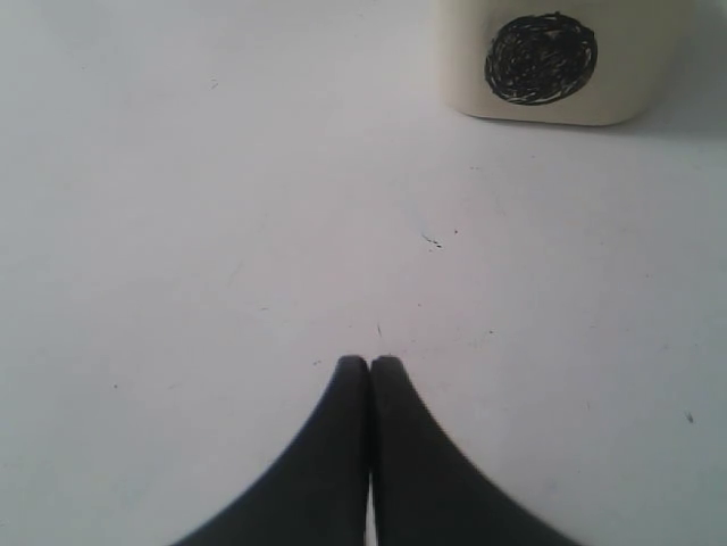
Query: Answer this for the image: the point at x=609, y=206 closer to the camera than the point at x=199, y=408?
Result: No.
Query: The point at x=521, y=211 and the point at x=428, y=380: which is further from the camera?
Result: The point at x=521, y=211.
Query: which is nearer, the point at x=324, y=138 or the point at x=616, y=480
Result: The point at x=616, y=480.
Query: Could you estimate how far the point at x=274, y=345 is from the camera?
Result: About 286 mm.
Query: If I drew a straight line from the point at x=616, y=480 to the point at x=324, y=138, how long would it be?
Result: About 291 mm.
